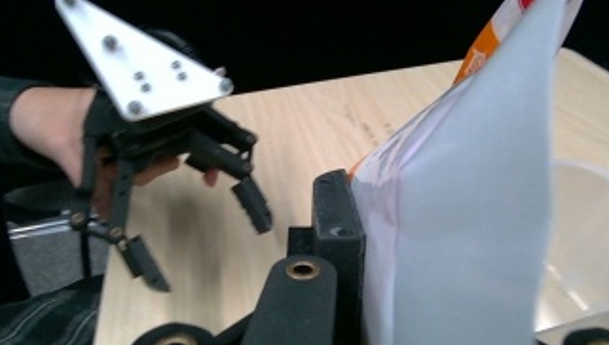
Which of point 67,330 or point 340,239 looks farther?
point 67,330

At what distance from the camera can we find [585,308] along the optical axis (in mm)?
280

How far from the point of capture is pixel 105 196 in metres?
0.250

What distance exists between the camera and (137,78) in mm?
215

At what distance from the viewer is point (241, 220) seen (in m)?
0.363

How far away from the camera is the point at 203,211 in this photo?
37.3cm

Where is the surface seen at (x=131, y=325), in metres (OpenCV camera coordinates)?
(-0.123, 0.109, 0.293)

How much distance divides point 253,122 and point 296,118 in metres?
0.050

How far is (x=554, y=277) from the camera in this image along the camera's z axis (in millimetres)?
300

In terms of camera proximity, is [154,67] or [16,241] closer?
[154,67]

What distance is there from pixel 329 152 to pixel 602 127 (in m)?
0.297

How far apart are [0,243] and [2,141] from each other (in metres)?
0.195

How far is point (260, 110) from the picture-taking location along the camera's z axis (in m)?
0.492

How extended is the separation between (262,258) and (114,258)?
4.78 inches

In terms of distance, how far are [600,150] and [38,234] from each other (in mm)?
1351

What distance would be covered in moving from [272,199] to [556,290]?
236 mm

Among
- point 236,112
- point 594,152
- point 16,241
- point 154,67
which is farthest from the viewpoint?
point 16,241

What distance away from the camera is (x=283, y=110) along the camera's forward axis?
0.490 m

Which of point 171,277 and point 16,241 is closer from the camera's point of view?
point 171,277

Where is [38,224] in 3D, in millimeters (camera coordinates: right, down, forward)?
(-778, 153, 1206)

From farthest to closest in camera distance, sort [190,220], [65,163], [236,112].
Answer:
[236,112] → [190,220] → [65,163]

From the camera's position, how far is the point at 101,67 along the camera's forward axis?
20.8 centimetres

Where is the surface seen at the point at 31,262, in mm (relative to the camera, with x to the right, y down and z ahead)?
(-753, 249, 1134)
